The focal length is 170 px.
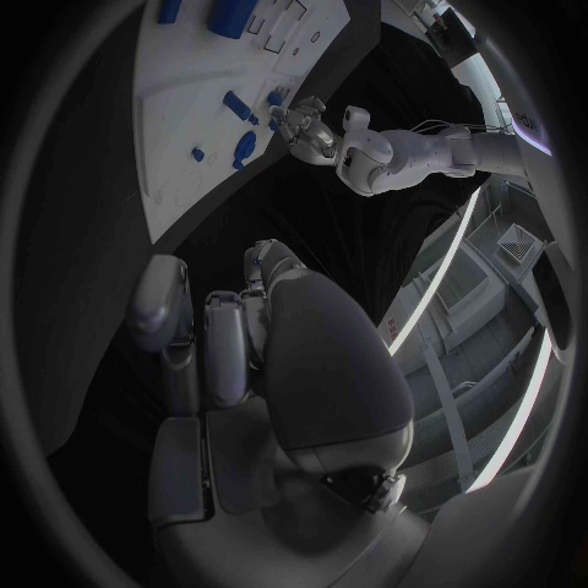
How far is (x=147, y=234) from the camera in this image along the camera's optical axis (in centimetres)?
20.8

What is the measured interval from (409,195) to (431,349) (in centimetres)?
157.5

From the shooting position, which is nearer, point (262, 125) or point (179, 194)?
point (179, 194)

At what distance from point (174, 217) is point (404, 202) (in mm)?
1208

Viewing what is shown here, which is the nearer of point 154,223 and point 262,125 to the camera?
point 154,223

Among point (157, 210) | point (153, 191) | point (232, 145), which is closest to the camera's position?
point (153, 191)

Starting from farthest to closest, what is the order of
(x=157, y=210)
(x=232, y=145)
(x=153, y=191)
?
(x=232, y=145)
(x=157, y=210)
(x=153, y=191)

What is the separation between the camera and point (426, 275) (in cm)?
204.2

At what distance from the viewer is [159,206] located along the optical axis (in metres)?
0.191

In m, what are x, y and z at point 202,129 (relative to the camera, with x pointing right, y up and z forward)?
(-0.107, 0.165, 0.152)

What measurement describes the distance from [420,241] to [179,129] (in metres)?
1.503

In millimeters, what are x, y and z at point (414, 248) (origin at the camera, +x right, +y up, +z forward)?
(958, 278, 1030)

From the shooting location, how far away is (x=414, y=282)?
215.5 cm

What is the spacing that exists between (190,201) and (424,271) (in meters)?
2.993

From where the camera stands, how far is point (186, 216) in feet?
0.995

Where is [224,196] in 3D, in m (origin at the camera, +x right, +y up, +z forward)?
(-0.190, 0.231, 0.442)

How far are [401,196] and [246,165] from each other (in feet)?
3.171

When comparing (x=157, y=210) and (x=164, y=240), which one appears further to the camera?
(x=164, y=240)

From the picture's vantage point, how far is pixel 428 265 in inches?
82.34

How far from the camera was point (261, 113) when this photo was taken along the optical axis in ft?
0.840

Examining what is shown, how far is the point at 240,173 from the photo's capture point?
1.364 ft

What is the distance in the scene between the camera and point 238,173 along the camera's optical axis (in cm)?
40.3

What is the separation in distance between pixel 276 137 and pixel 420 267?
2746 mm
